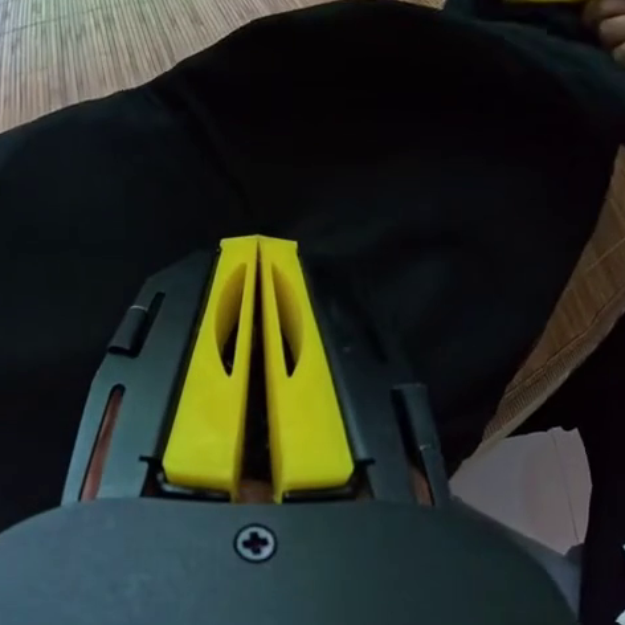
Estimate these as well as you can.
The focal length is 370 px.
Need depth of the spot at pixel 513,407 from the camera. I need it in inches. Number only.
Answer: 9.4
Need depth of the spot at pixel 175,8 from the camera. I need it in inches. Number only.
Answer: 9.7
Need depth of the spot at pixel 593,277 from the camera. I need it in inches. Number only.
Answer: 11.5
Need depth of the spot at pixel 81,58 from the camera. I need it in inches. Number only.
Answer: 8.2
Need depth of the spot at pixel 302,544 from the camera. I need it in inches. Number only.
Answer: 2.1
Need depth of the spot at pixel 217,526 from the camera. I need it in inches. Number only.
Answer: 2.1
